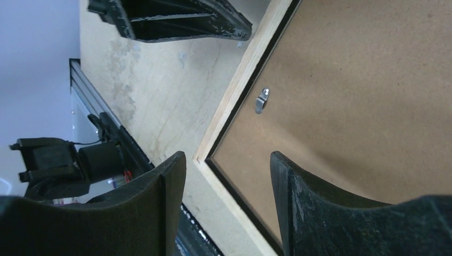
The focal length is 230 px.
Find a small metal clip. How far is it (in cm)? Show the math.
Pixel: (261, 101)
Edges: (256, 113), (266, 87)
Apparent span = sqrt((266 - 256)^2 + (113 - 87)^2) = 28 px
Physical span: about 2.2 cm
Depth = focal length * physical span / apparent span = 230 * 2.2 / 28 = 18.1 cm
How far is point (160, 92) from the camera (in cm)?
30.3
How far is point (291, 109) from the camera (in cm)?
17.0
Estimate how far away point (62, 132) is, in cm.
62.7
